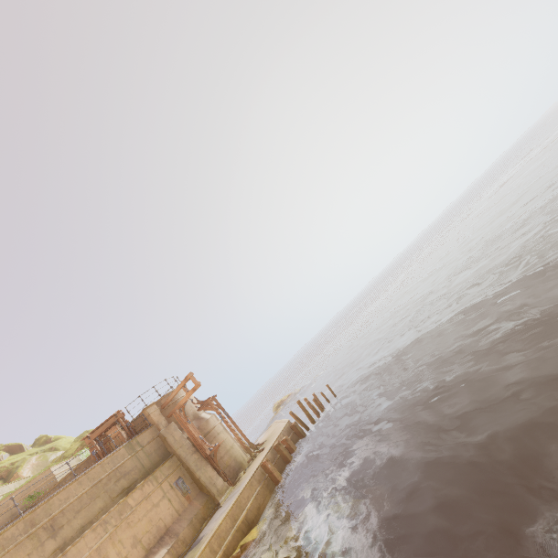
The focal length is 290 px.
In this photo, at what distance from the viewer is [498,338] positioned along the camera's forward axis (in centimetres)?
1267

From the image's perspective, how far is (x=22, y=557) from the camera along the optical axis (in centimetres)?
1116

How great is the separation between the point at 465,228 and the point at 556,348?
185ft

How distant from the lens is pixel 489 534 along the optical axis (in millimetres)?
6314

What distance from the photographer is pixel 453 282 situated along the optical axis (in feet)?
91.6

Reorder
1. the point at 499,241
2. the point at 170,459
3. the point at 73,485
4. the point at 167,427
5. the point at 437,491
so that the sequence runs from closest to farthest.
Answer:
the point at 437,491, the point at 73,485, the point at 170,459, the point at 167,427, the point at 499,241

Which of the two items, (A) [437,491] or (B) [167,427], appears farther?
(B) [167,427]

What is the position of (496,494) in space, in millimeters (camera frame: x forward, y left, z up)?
(6938, -5115, -5070)

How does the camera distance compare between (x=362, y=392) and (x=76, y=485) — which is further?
(x=362, y=392)

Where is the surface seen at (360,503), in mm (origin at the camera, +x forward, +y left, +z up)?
(10452, -2904, -7942)

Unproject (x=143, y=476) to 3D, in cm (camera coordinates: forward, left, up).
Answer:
(1563, 715, -1041)

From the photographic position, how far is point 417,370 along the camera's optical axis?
56.0 ft

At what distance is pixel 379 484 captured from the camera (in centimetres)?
1097

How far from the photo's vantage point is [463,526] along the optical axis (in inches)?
274

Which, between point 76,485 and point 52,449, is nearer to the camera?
point 76,485

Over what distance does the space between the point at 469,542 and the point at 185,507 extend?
1439 centimetres

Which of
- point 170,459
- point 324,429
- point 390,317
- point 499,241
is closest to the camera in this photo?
point 170,459

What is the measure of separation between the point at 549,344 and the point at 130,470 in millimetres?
19326

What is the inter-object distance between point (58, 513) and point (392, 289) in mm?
71808

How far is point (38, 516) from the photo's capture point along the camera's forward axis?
12.2 m

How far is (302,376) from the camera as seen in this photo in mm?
75860

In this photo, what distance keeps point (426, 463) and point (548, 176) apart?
39.4m

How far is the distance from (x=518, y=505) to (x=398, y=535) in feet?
10.4
